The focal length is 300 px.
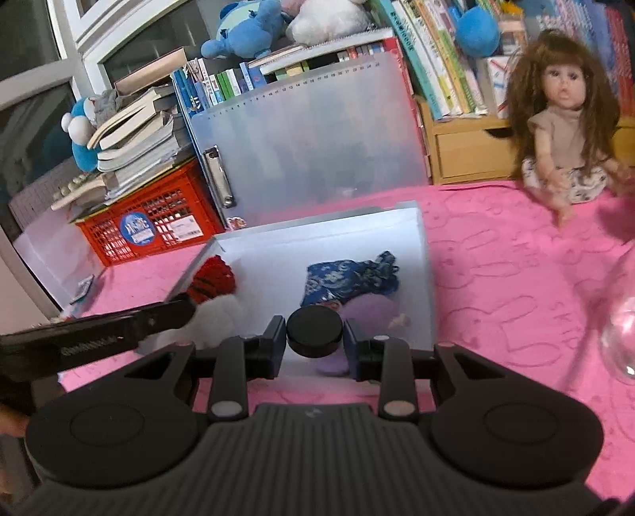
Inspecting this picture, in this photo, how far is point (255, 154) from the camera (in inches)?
16.62

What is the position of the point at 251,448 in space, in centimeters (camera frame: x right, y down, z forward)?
(-1.1, 3.5, 4.4)

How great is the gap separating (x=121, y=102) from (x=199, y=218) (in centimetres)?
27.2

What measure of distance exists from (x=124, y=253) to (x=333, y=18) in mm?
630

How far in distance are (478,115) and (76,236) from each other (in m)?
0.867

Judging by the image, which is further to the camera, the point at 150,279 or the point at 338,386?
the point at 150,279

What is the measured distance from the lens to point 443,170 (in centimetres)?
41.1

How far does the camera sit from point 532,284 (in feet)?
0.736

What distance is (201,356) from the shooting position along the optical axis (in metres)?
0.086

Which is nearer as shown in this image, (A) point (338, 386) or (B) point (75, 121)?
(A) point (338, 386)

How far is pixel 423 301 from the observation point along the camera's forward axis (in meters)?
0.255

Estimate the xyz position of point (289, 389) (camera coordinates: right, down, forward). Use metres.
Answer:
(-0.020, 0.109, 0.218)

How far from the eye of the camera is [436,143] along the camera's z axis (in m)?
0.392

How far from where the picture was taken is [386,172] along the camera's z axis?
0.413 m

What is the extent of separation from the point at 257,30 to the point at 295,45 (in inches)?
2.82

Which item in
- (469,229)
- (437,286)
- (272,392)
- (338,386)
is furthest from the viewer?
(469,229)

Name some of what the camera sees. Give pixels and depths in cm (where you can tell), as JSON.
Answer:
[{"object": "doll", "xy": [564, 127]}, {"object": "open grey box", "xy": [421, 238]}, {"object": "blue patterned pouch", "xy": [349, 278], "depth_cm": 25.8}, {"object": "glass cup", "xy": [623, 337]}]

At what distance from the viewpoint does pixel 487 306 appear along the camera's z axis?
0.229 metres
